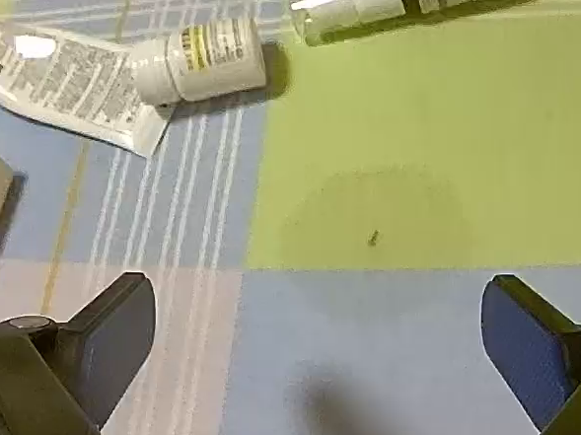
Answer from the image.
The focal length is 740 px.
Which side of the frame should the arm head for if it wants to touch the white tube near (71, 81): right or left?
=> left
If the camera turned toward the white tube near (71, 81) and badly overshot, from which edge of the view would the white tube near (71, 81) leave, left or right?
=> right
